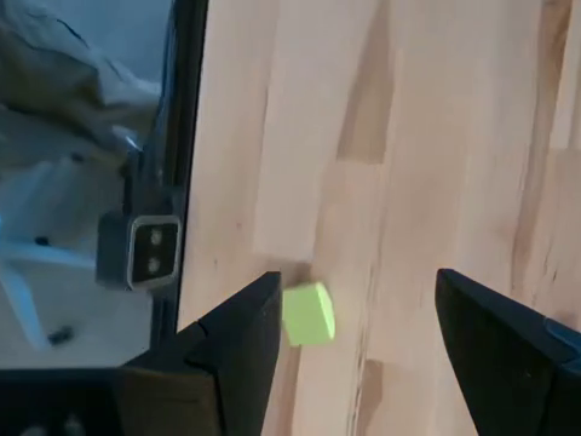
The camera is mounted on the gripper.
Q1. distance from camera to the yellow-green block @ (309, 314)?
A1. About 249 mm from the camera.

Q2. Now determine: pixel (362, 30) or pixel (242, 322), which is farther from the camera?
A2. Pixel (362, 30) is further away.

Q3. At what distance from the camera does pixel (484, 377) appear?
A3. 76 mm.

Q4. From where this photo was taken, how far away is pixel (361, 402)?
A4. That's 254 mm.

